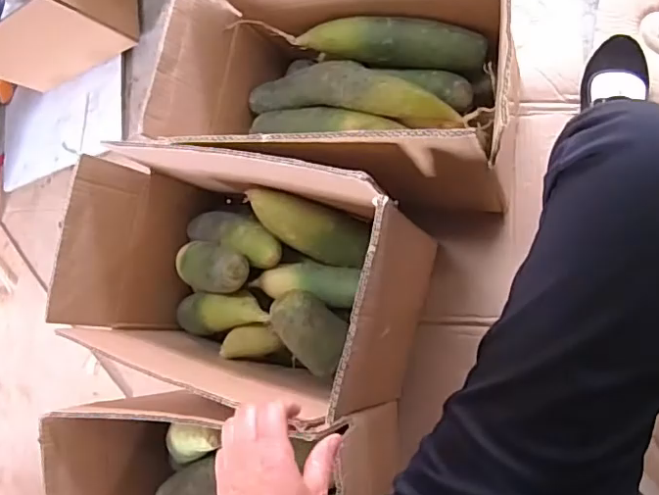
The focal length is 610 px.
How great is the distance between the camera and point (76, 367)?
3.218ft

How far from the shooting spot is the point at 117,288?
28.12 inches

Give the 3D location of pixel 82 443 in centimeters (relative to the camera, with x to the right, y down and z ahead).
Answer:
(-29.2, 22.2, 63.8)

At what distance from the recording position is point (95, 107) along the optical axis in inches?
42.17

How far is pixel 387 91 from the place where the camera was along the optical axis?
63.0 centimetres

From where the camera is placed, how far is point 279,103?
0.721 metres

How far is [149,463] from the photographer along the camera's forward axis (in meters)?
0.735

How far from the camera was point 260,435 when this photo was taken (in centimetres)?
41.8

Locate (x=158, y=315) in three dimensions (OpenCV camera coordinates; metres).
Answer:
(-0.228, 0.087, 0.780)

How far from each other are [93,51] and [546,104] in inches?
29.92

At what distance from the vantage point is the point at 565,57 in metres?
0.764

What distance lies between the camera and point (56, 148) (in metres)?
1.087

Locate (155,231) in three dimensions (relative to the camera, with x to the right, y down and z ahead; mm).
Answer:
(-226, -25, 768)
